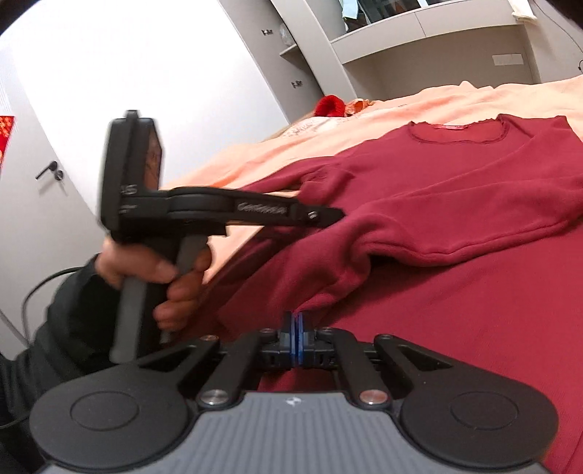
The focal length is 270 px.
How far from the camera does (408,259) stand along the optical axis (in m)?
0.165

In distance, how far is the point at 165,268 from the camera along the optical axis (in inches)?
7.16

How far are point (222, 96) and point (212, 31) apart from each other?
0.623m

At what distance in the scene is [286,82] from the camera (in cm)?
198.2

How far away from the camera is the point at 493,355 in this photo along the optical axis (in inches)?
3.82

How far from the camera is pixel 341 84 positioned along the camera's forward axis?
1.757 meters

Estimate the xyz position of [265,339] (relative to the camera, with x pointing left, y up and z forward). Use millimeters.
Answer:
(11, -31, 96)

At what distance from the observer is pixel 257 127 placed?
1930mm

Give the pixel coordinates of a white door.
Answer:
(47, 175)

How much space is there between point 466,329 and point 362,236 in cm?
8.9

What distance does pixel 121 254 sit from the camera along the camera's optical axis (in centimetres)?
17.0

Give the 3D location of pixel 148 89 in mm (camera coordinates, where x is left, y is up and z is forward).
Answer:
(973, 1101, 1354)

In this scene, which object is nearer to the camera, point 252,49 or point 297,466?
point 297,466

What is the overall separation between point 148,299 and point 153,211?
7.5 centimetres

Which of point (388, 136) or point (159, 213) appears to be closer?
point (159, 213)

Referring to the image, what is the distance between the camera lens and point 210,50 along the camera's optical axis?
1.541 metres

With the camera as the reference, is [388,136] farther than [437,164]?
Yes

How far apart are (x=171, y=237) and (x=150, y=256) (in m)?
0.021
